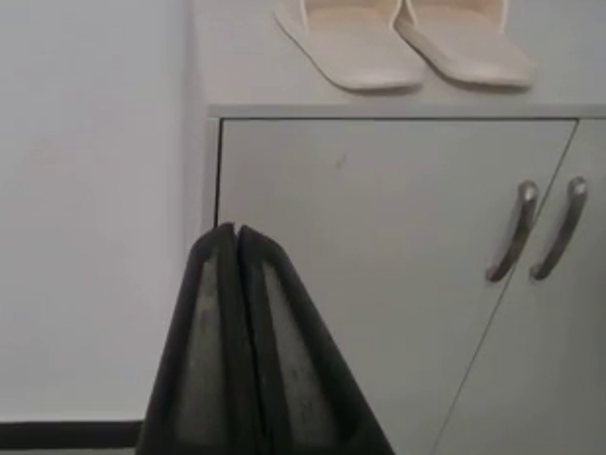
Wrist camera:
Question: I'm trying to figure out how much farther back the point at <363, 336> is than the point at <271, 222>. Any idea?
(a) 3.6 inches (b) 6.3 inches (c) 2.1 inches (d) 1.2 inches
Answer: (a)

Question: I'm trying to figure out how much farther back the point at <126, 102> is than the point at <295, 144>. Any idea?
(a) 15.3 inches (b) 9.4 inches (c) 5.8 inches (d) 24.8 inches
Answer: (b)

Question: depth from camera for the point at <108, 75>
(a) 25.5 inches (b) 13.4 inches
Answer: (a)

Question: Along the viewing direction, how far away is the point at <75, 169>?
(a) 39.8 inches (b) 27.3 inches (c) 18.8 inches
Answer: (b)

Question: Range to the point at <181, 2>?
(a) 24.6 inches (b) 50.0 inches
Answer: (a)

